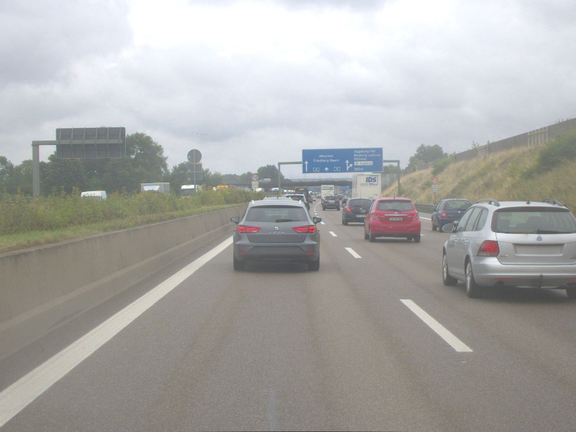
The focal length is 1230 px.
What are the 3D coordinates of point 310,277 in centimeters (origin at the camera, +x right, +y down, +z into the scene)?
(41, 113, 2270)

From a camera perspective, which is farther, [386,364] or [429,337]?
[429,337]

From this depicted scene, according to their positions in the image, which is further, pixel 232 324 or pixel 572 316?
pixel 572 316

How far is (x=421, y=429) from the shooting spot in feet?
26.4

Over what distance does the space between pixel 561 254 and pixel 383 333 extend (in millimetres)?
3747

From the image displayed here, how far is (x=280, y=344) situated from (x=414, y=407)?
374cm

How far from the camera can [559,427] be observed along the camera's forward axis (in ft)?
26.6

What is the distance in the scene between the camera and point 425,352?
39.0ft

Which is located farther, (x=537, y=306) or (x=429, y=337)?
(x=537, y=306)

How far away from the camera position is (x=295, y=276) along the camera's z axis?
22911 mm

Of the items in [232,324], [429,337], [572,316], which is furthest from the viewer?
[572,316]

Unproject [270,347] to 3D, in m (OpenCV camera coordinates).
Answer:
(-0.18, 1.30, 12.29)

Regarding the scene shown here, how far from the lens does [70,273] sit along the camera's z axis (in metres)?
14.6

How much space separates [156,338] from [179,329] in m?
0.99

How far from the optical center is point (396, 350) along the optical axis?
484 inches

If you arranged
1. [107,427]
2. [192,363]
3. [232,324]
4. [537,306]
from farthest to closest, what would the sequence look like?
1. [537,306]
2. [232,324]
3. [192,363]
4. [107,427]

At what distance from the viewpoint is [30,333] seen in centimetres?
1184

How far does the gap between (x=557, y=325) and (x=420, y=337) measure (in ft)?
7.57

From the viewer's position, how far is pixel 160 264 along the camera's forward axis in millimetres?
23223

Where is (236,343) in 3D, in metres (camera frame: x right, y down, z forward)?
(-0.52, 1.29, 12.53)

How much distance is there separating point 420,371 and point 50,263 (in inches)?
187

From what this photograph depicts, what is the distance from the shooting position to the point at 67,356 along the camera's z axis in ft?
37.7

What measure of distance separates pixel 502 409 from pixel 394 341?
4075 mm
